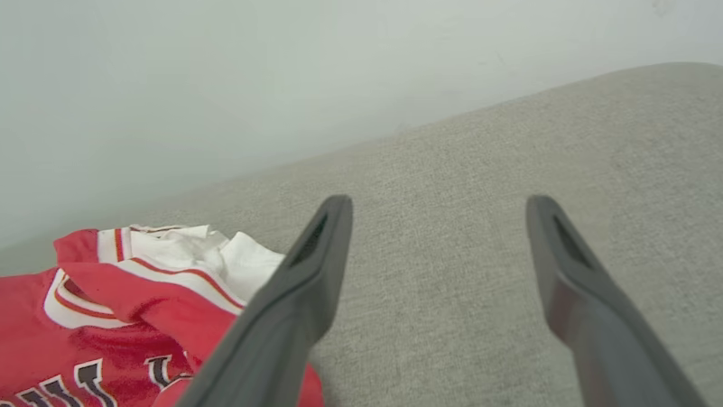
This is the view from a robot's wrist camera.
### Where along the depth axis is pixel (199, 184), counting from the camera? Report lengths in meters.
0.623 meters

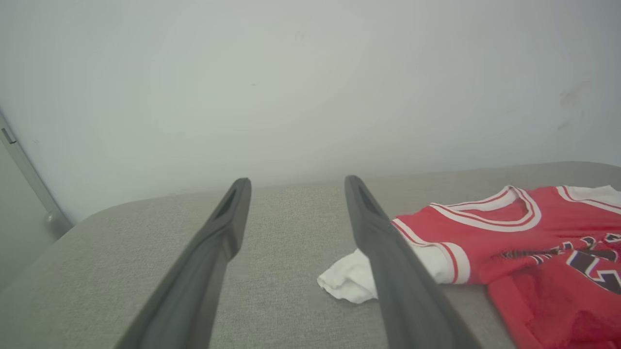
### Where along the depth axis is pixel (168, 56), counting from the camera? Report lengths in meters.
0.463 meters

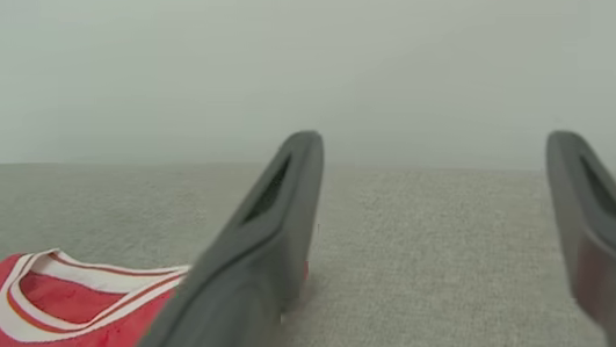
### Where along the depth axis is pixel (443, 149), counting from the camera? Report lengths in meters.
0.598 meters

